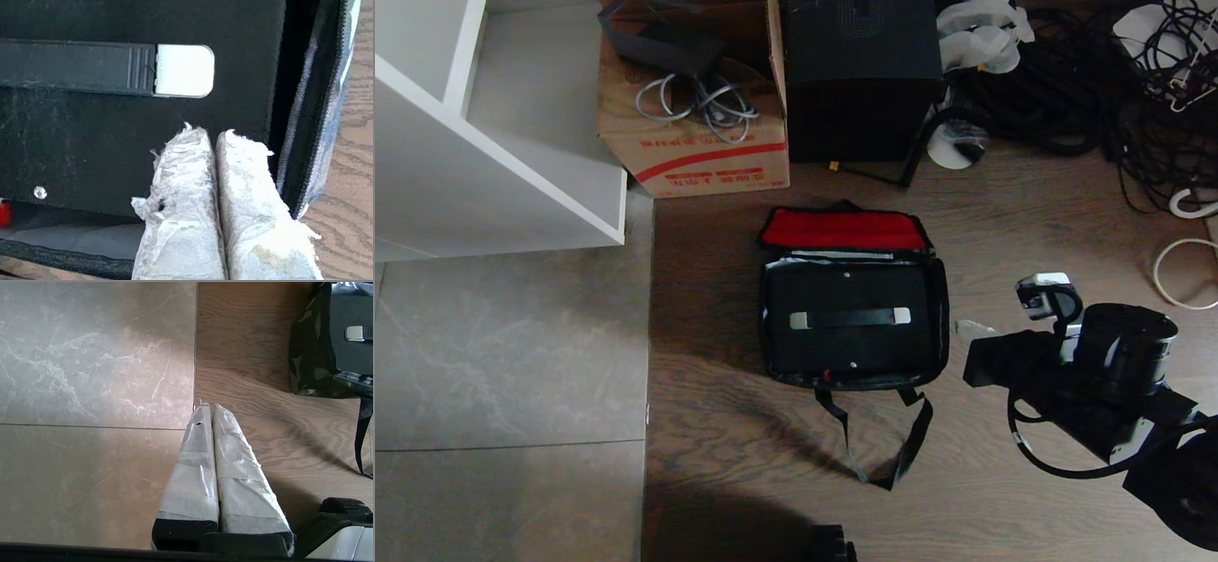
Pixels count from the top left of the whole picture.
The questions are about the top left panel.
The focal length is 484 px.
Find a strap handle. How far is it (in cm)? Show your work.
Pixel: (43, 65)
Edges: (58, 89), (60, 41)
Span in pixels = sqrt((60 - 58)^2 + (89 - 41)^2) = 48 px
True span: about 2.5 cm
Depth = focal length * true span / span in pixels = 484 * 2.5 / 48 = 25.2 cm
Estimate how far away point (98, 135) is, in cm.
26.6
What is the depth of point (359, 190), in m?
0.368
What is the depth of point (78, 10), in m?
0.260
